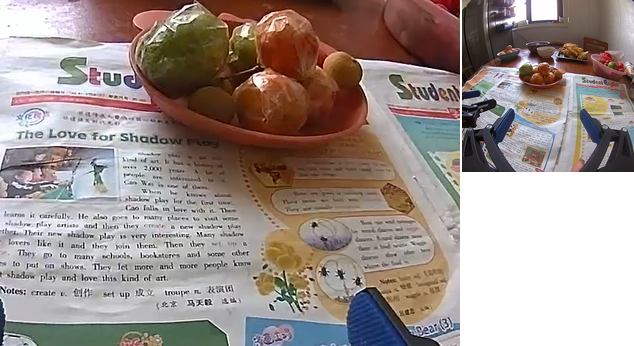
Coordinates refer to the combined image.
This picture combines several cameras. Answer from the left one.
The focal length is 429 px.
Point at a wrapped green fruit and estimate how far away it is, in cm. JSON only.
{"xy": [183, 51], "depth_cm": 21.7}
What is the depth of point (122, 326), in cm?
16.1
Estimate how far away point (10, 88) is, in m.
0.25
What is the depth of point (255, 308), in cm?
17.6
